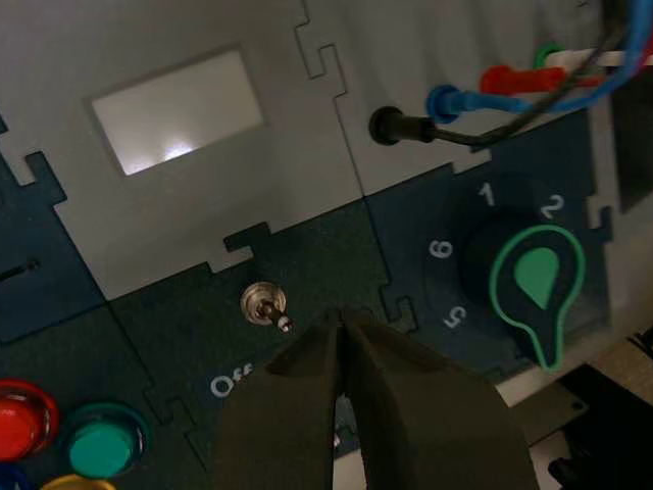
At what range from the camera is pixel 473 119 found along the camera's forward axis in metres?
0.17

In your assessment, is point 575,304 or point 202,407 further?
point 575,304

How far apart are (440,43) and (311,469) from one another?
14.5 cm

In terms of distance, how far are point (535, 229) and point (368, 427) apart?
0.10 m

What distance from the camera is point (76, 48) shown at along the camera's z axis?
129mm

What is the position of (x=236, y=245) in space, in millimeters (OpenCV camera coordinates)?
(-32, 0, 158)

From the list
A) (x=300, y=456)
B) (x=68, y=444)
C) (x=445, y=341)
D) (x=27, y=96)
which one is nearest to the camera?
(x=300, y=456)

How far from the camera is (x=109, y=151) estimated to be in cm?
13.9

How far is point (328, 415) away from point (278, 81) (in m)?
0.11

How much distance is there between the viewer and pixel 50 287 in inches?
5.71

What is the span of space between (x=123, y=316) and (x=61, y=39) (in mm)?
91

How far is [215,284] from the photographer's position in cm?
16.0

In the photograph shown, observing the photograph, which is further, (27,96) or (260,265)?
(260,265)

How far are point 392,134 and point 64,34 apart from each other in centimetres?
10.6

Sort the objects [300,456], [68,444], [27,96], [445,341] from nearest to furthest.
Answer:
[300,456] → [27,96] → [68,444] → [445,341]

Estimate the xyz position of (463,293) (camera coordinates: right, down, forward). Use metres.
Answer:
(0.058, 0.021, 0.189)

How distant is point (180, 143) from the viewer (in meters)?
0.14

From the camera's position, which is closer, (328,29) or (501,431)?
(501,431)

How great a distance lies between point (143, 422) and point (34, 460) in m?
0.04

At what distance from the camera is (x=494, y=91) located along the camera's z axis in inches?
6.39

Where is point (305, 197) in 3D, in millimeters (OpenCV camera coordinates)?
(-8, -17, 160)

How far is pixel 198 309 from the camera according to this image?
161mm

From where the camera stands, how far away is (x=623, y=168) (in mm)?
193
